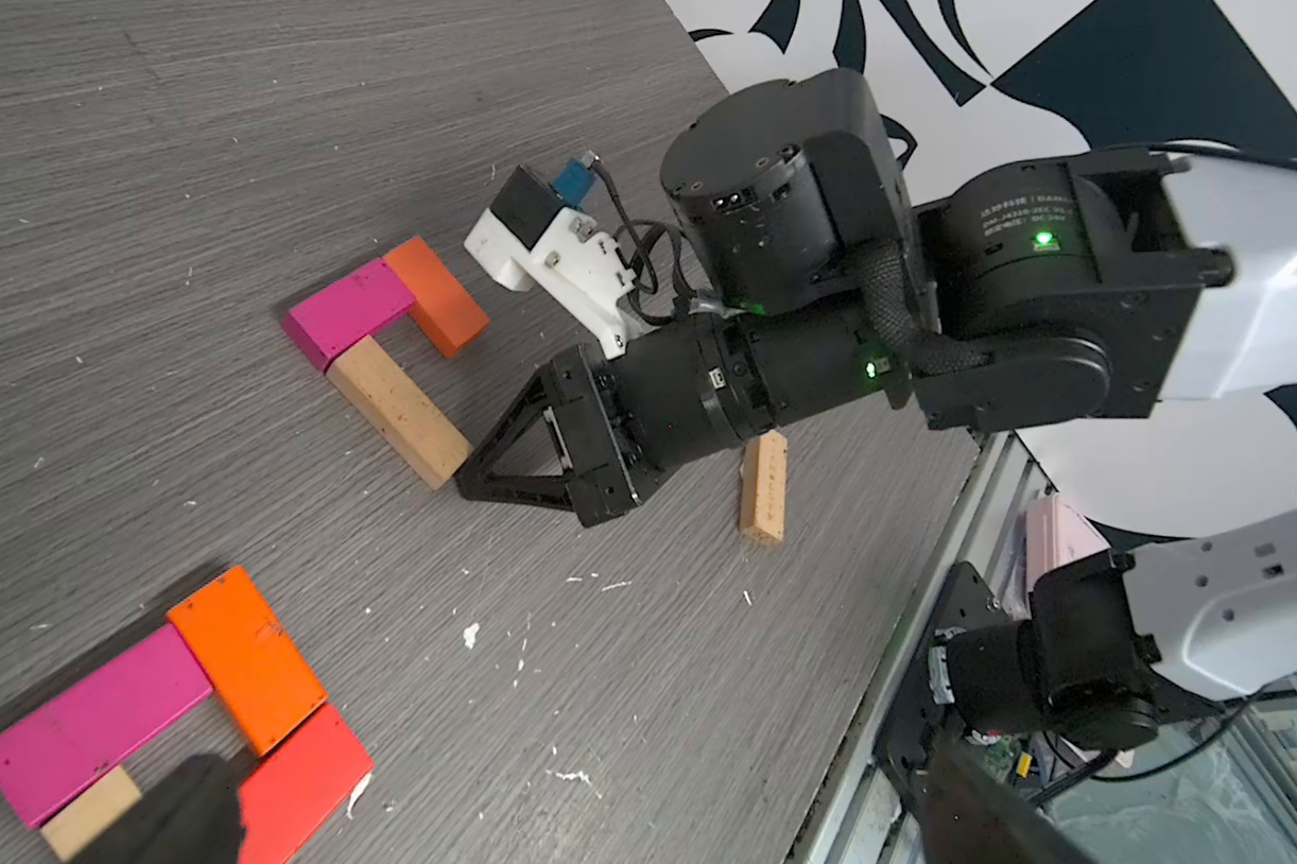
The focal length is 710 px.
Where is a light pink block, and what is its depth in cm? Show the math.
Position in the image: (122, 705)
Endpoints: (72, 686), (122, 760)
Apparent size = sqrt((122 - 72)^2 + (760 - 686)^2) = 89 px
Real size: about 2.9 cm
Distance from the camera = focal length * real size / apparent size = 710 * 2.9 / 89 = 23.1 cm
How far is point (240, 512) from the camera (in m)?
0.300
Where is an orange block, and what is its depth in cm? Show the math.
Position in the image: (228, 625)
Endpoints: (203, 589), (295, 727)
Apparent size = sqrt((295 - 203)^2 + (727 - 589)^2) = 166 px
Real size: about 5.9 cm
Distance from the camera = focal length * real size / apparent size = 710 * 5.9 / 166 = 25.2 cm
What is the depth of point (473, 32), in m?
0.519
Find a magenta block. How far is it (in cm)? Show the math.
Position in the image: (363, 303)
Endpoints: (298, 346), (397, 277)
Apparent size = sqrt((397 - 298)^2 + (346 - 277)^2) = 121 px
Real size: about 6.3 cm
Distance from the camera = focal length * real size / apparent size = 710 * 6.3 / 121 = 37.0 cm
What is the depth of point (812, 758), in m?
0.410
